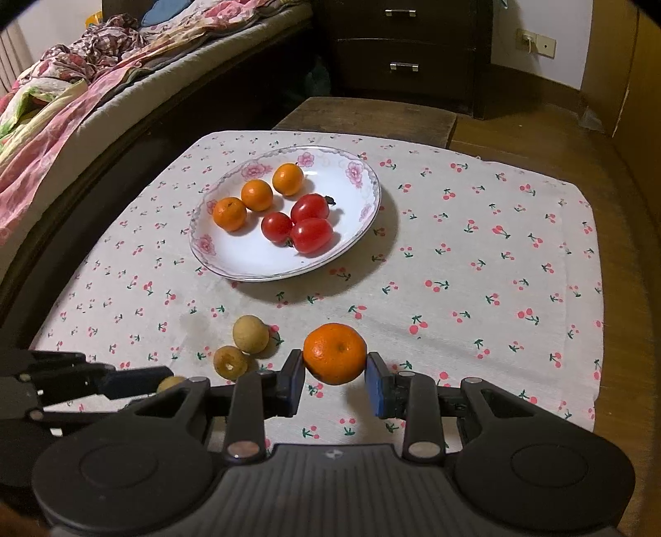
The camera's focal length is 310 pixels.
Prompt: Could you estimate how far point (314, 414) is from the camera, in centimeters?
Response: 20.2 cm.

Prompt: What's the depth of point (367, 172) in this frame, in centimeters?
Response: 28.4 cm.

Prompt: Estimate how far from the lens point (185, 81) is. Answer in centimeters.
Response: 43.8 cm.

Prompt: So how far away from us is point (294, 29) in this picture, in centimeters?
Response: 67.0 cm.

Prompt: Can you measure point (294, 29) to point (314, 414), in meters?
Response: 0.977 m.

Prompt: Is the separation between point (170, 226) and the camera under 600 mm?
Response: Yes.

